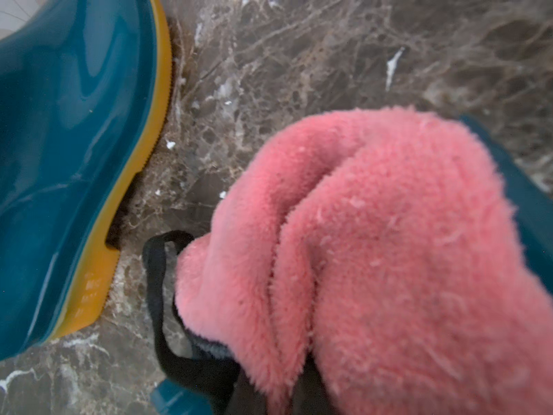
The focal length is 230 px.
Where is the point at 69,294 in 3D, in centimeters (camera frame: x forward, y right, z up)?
(14.7, -12.9, -5.0)

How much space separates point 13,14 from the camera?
0.31 meters

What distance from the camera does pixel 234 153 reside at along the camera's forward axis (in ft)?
0.44

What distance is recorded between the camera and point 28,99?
12.3 centimetres

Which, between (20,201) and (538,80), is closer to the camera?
(538,80)

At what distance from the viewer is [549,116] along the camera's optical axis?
7.8 centimetres

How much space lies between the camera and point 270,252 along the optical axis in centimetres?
8.2

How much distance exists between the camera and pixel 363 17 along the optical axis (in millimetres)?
109

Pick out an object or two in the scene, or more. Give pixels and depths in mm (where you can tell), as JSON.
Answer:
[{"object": "fluffy cloth", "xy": [398, 252]}, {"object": "standing teal boot", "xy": [39, 180], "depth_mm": 127}]

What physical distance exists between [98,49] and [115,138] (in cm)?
4.7

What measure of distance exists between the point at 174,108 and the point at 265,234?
12.5cm

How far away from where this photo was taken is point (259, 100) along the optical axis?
130 mm

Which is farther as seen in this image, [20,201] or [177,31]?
[177,31]

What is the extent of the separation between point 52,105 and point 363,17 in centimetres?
16.9

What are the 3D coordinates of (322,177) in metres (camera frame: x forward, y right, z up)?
(0.082, 0.017, 0.010)

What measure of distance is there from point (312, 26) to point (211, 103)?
0.07 meters

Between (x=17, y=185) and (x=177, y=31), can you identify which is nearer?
(x=17, y=185)

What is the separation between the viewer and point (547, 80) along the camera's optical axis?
0.08m
